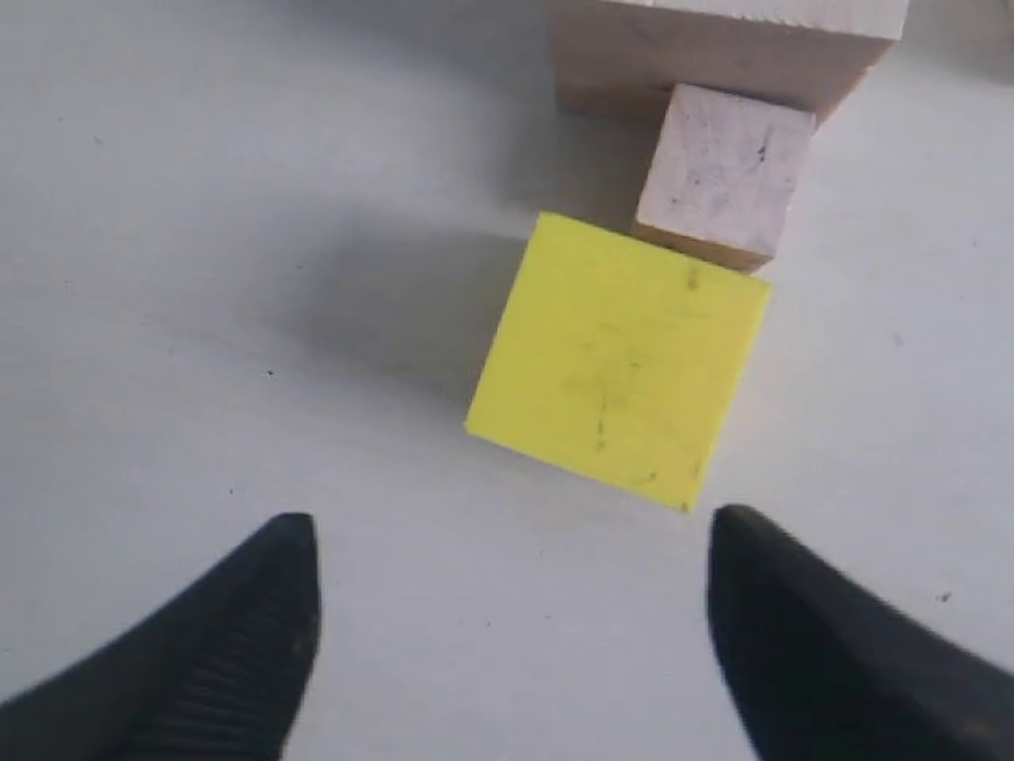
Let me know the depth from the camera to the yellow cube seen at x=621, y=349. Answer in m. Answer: 0.194 m
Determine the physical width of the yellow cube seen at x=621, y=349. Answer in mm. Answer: 60 mm
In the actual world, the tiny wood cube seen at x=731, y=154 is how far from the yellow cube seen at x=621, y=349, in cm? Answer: 6.4 cm
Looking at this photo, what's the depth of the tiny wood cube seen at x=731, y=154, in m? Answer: 0.212 m
